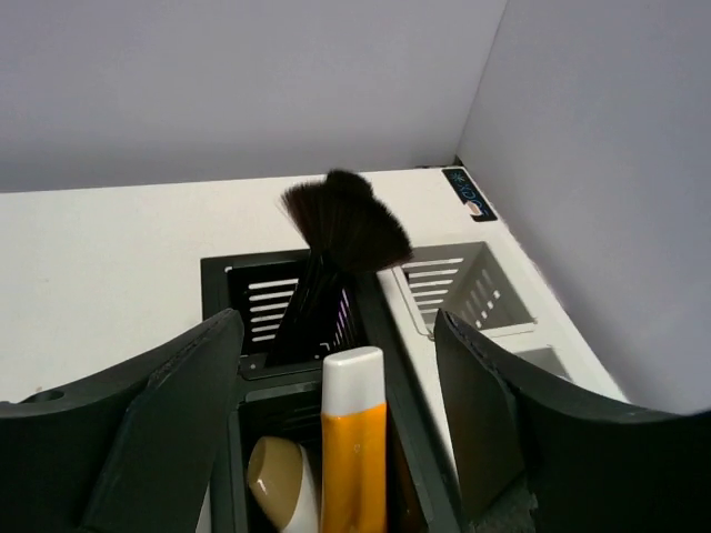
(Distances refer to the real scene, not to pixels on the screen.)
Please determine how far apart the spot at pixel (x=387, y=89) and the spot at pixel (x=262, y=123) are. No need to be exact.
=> roughly 17 centimeters
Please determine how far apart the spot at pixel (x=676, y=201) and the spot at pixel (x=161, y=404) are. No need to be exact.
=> roughly 42 centimeters
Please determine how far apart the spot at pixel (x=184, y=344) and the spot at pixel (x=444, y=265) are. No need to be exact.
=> roughly 25 centimeters
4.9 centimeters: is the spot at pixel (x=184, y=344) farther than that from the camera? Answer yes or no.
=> yes
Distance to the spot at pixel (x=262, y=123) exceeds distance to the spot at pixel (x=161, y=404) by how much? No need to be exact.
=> roughly 46 centimeters
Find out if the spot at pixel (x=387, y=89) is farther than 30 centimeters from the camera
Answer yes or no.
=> yes
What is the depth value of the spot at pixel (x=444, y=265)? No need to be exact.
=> roughly 33 centimeters
